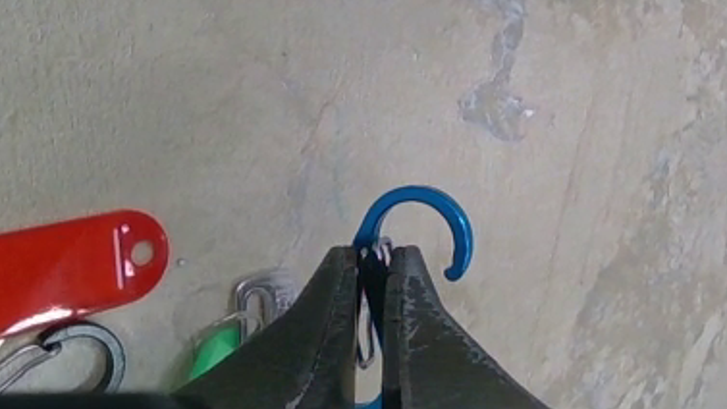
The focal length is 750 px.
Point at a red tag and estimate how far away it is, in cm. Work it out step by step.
Location: (33, 276)
Opposite edges: (40, 227), (58, 320)
Apparent size = sqrt((58 - 40)**2 + (320 - 227)**2) = 95 px
Actual size ~ 2.1 cm
Distance = focal length * actual size / apparent size = 750 * 2.1 / 95 = 16.6 cm
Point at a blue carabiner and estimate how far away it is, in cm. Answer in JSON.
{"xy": [376, 406], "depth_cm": 7.3}
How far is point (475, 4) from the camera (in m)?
0.247
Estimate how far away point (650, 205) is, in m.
0.328
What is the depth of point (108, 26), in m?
0.168
